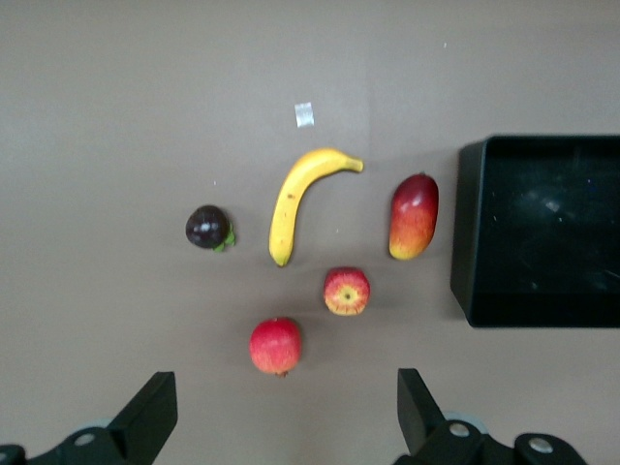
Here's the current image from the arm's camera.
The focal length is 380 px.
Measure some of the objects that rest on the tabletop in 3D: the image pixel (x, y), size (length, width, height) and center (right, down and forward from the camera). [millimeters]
1. red pomegranate: [274, 346]; [75, 68, 70]; [-49, 161, 554] mm

